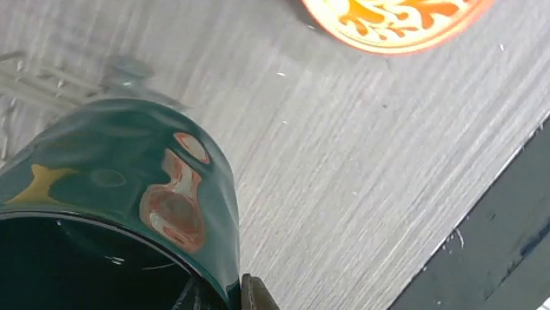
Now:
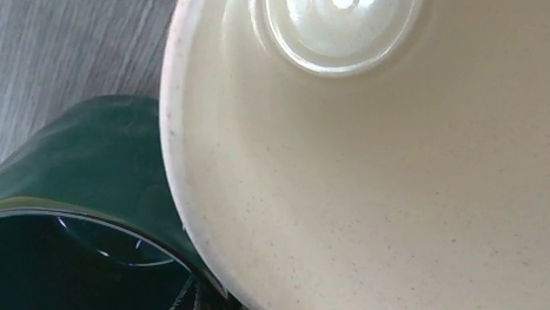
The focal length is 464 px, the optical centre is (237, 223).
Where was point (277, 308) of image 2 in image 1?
moved
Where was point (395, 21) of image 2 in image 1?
out of view
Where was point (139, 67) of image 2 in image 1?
out of view
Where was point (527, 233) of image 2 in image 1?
out of view
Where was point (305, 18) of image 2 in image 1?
out of view
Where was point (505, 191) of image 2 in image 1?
out of view
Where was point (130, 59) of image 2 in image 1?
out of view
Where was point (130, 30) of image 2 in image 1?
out of view
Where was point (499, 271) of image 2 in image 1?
out of view
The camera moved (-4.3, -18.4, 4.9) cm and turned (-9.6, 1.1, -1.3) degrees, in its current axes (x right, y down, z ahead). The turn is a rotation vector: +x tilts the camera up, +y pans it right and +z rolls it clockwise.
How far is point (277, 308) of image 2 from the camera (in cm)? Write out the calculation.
Match in image 1: it moved, so can't triangulate
Depth ≈ 8.0 cm
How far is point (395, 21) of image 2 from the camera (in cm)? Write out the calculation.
Match in image 1: out of view, so can't triangulate
Depth ≈ 16.7 cm
